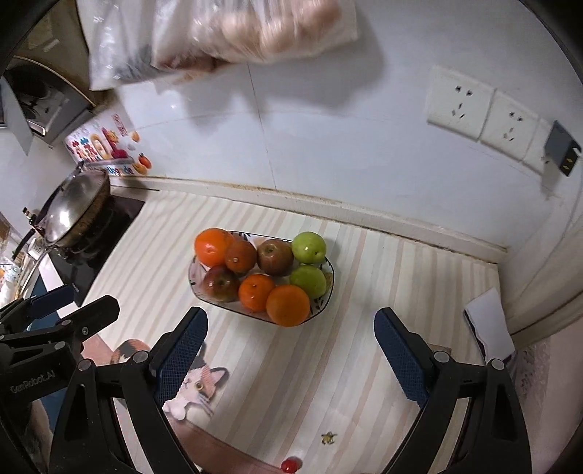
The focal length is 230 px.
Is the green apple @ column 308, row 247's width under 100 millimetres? Yes
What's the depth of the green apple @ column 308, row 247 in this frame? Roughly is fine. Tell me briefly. 350 millimetres from the camera.
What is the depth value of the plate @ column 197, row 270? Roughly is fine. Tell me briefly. Depth: 406 millimetres.
